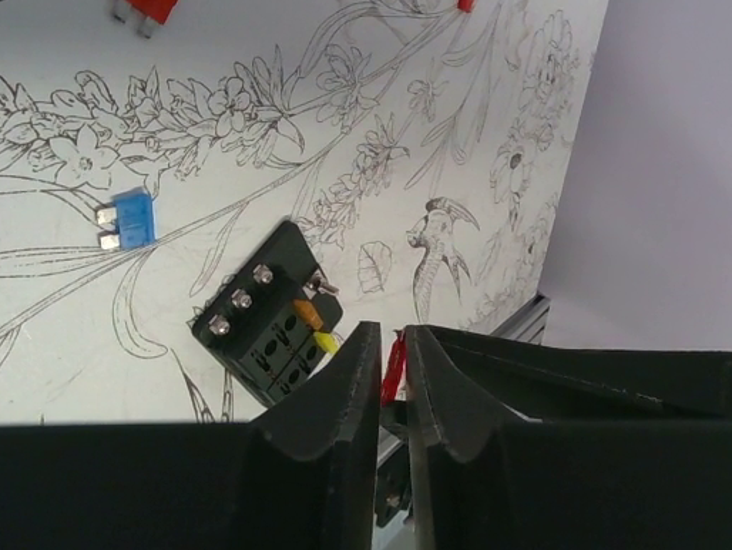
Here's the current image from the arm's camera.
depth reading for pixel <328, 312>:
31.4 cm.
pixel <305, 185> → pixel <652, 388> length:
18.6 cm.
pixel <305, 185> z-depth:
27.5 cm.
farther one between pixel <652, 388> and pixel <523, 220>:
Pixel <523, 220>.
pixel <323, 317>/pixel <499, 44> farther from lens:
Pixel <499, 44>.
